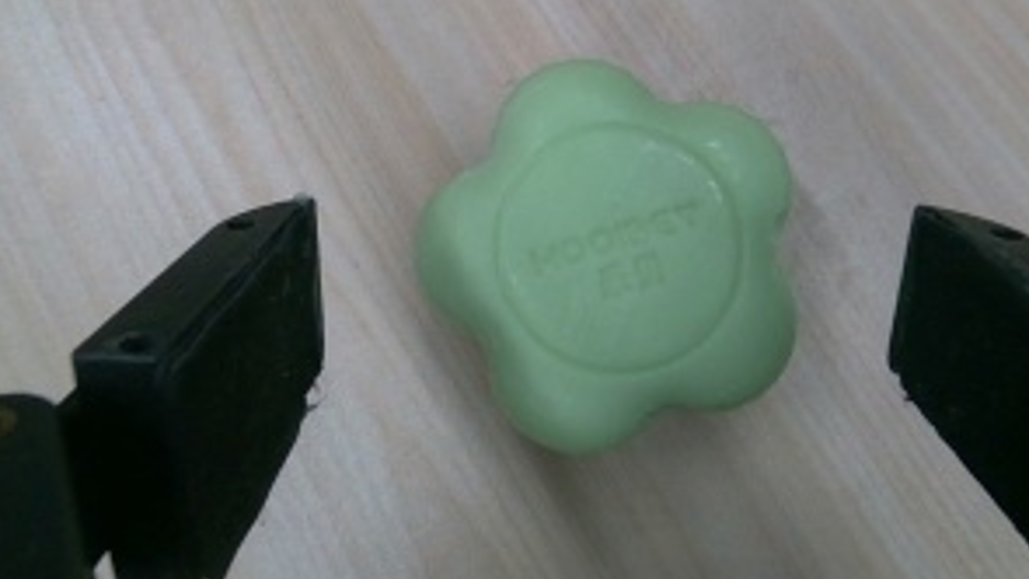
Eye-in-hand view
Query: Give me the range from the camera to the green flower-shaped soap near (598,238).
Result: Depth: 12 cm.
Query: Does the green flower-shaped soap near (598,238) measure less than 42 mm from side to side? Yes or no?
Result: no
